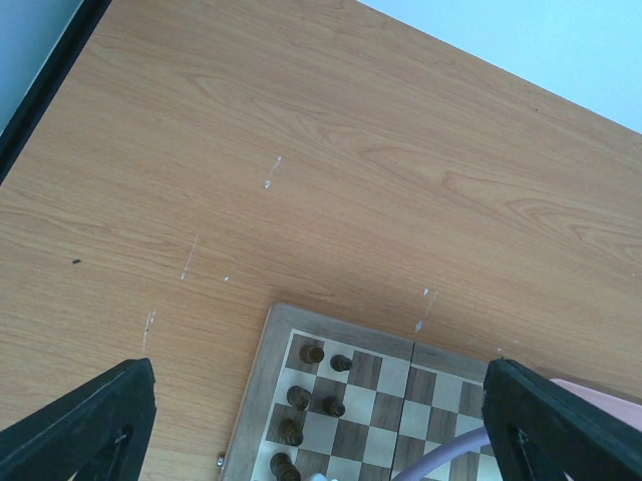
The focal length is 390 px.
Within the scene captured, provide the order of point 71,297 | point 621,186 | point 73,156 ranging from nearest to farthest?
point 71,297
point 73,156
point 621,186

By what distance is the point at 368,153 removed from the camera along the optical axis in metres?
0.45

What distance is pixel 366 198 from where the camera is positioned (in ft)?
1.43

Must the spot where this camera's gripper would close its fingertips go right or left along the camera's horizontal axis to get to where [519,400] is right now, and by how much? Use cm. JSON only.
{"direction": "right", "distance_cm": 4.1}

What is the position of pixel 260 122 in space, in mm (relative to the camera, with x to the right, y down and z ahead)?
(-62, -130, 425)

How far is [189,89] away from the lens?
414 millimetres

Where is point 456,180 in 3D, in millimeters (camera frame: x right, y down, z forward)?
(168, -74, 472)

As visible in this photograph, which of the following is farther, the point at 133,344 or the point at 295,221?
the point at 295,221

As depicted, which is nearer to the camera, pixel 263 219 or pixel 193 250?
pixel 193 250

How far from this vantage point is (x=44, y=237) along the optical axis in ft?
1.13

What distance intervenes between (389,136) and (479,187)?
12.8cm

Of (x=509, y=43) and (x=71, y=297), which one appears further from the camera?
(x=509, y=43)

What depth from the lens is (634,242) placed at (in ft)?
1.71

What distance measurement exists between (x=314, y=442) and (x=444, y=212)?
283 millimetres

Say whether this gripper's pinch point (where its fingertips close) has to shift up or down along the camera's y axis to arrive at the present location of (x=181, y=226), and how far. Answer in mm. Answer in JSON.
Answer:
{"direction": "up", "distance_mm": 49}

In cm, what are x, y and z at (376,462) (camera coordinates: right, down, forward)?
(5.3, 19.6, 34.6)

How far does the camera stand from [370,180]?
0.44 m

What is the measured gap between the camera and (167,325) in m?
0.35

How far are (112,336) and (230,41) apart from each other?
1.099 ft

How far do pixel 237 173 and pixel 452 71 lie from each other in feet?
1.06

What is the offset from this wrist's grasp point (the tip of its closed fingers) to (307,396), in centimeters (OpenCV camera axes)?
(-0.9, 9.0, 22.0)

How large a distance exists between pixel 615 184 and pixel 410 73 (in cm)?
32.8

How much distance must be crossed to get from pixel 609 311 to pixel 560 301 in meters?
0.07

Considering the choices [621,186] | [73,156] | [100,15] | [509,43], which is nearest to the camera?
[73,156]

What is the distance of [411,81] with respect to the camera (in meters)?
0.49

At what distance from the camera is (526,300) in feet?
1.50

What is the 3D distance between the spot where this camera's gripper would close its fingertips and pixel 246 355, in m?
0.29
